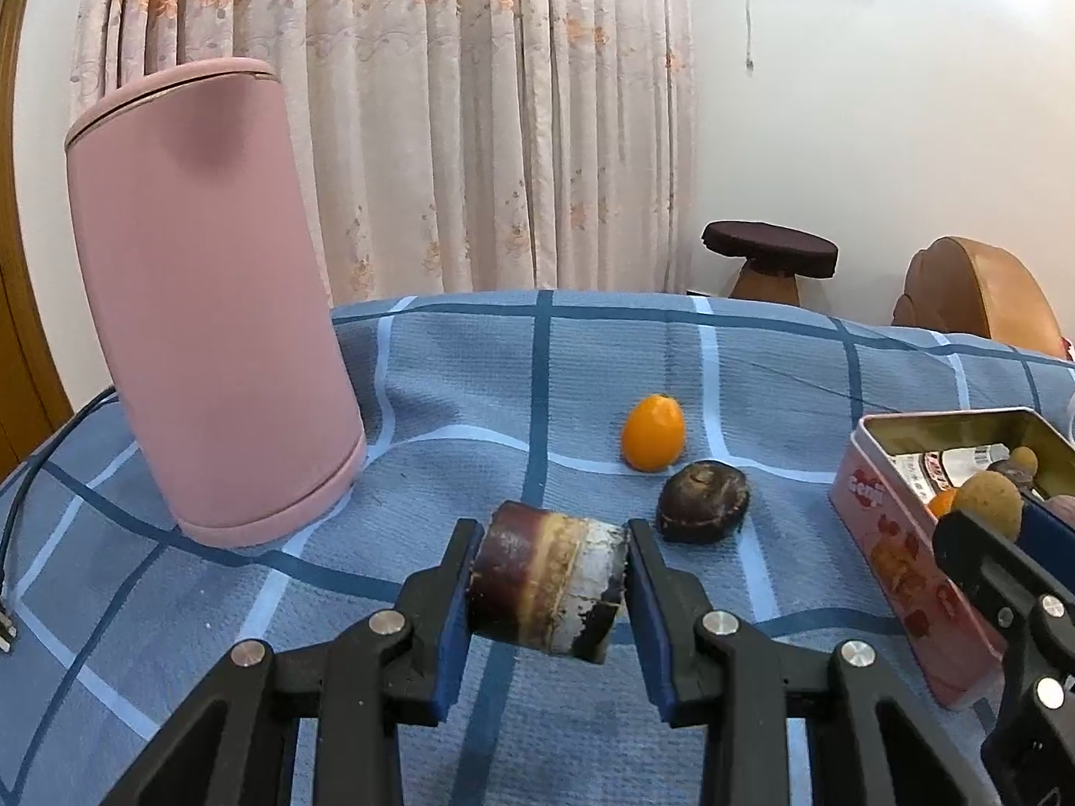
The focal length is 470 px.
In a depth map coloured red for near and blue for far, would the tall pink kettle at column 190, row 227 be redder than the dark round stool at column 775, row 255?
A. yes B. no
A
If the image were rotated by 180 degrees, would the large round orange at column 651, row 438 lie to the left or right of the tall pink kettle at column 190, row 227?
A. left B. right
A
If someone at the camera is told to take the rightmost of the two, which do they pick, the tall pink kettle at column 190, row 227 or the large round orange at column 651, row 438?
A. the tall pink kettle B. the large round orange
B
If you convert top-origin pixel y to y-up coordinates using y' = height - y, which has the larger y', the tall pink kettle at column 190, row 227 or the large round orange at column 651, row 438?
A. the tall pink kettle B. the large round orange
A
